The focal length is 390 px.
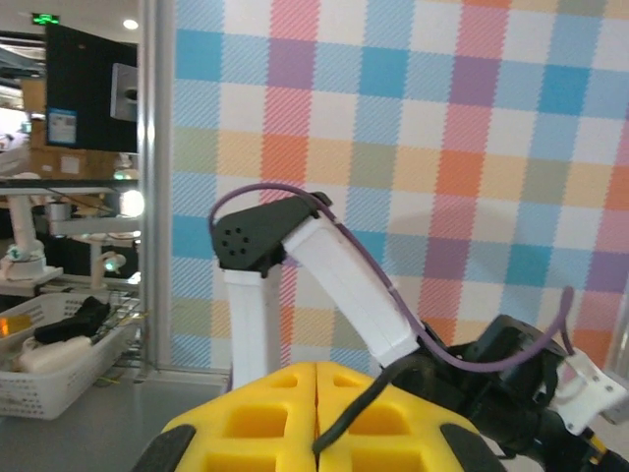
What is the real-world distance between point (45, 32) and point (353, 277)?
2.473ft

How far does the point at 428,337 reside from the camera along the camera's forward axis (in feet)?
1.32

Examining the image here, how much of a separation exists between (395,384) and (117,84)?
816 millimetres

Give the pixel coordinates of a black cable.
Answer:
(359, 404)

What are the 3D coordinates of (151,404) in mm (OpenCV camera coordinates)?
(-293, 310, 712)

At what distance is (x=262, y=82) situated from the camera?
72.7 centimetres

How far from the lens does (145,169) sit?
2.412 ft

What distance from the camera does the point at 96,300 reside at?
89.1 cm

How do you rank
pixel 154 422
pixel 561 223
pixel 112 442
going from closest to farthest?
pixel 112 442 → pixel 154 422 → pixel 561 223

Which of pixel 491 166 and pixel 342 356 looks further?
pixel 342 356

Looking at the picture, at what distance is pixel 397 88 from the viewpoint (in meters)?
0.73

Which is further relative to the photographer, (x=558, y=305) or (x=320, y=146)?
(x=558, y=305)

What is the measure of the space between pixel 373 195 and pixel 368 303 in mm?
403

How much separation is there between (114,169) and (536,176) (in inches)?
35.97

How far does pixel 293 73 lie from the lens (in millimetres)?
724

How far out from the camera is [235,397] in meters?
0.07

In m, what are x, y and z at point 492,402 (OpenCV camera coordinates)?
(0.187, 0.169, 0.391)

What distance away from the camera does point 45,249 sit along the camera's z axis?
1.27 meters
